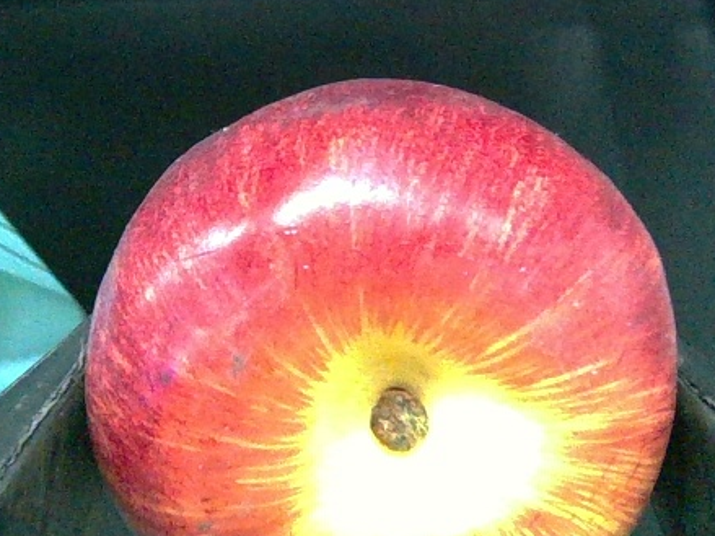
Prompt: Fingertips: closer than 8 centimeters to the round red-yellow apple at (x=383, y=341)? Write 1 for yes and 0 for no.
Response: 1

